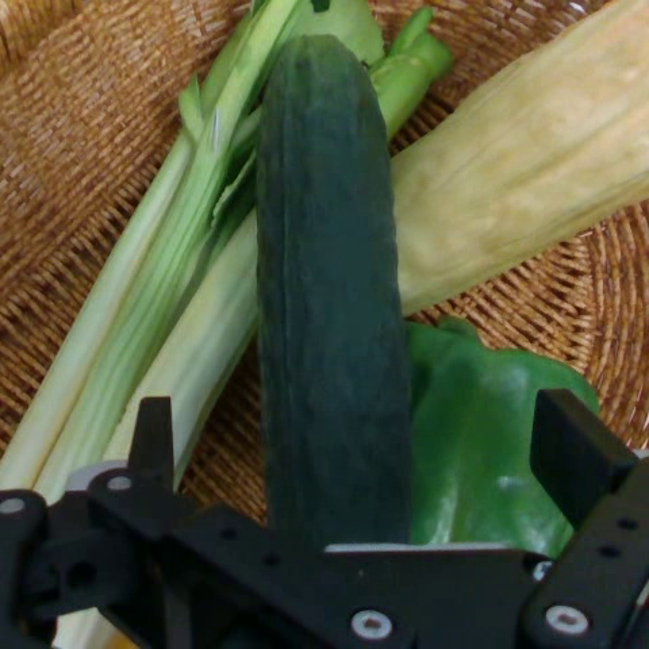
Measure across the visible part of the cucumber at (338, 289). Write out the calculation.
Real span: about 3.7 cm
Edge pixels: (258, 294), (396, 287)
Span in the image = sqrt((396 - 258)^2 + (294 - 287)^2) = 138 px
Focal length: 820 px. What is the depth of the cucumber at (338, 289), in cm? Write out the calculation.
Depth = focal length * real span / span in the image = 820 * 3.7 / 138 = 22.0 cm
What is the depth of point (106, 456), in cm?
25.1
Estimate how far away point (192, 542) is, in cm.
11.3
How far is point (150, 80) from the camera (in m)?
0.29
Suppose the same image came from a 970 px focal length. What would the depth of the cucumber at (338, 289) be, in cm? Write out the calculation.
Depth = focal length * real span / span in the image = 970 * 3.7 / 138 = 26.0 cm
